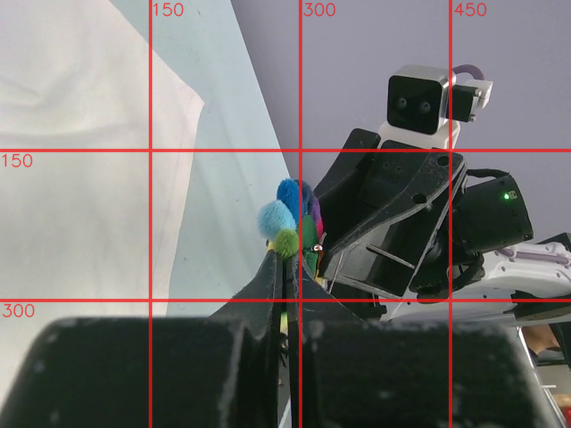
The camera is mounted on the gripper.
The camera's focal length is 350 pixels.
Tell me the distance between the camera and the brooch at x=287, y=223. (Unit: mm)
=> 151 mm
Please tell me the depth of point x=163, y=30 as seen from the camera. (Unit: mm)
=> 444 mm
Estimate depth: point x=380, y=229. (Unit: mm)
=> 205 mm
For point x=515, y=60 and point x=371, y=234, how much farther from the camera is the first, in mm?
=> 449 mm
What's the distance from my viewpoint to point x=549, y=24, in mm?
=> 614 mm
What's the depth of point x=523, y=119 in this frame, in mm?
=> 680 mm
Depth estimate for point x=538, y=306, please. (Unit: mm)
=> 475 mm
